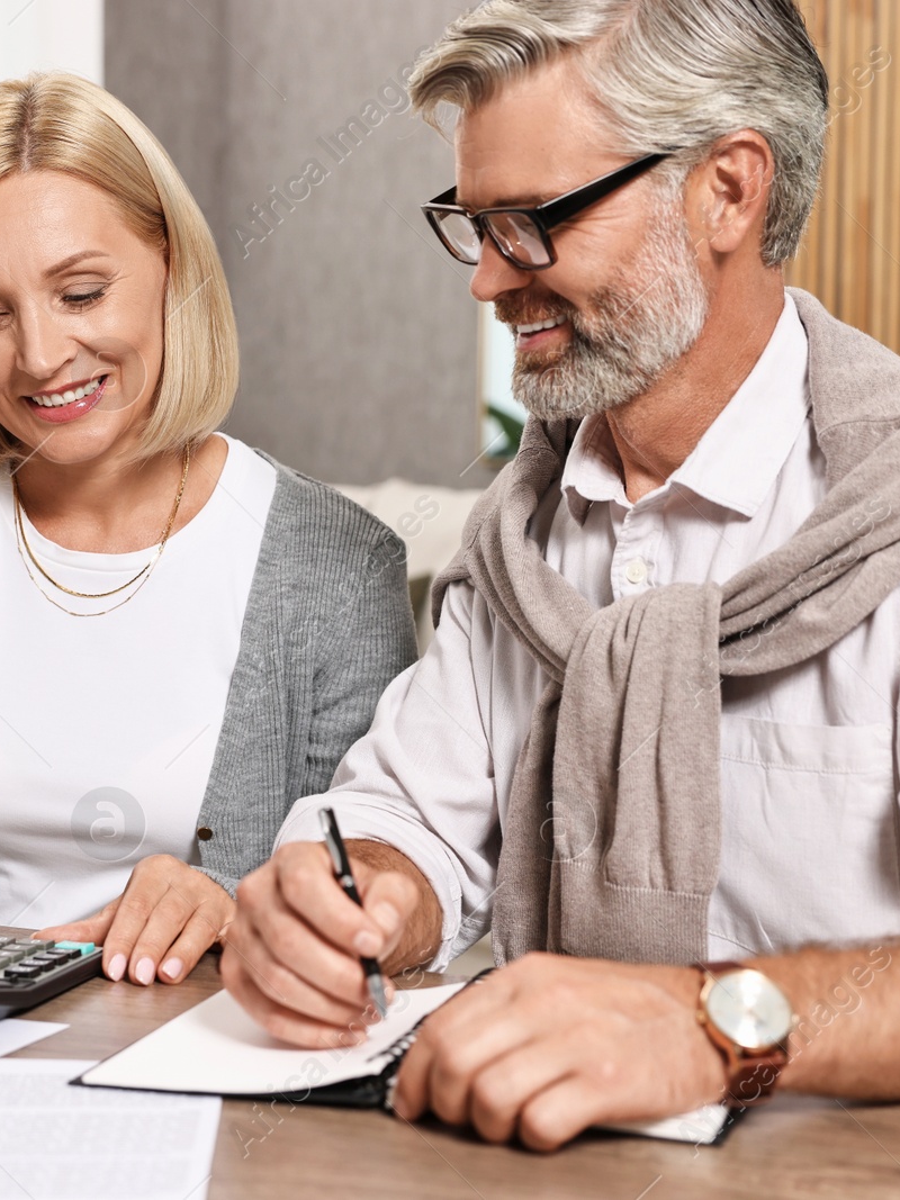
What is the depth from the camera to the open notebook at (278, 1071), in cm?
86.7
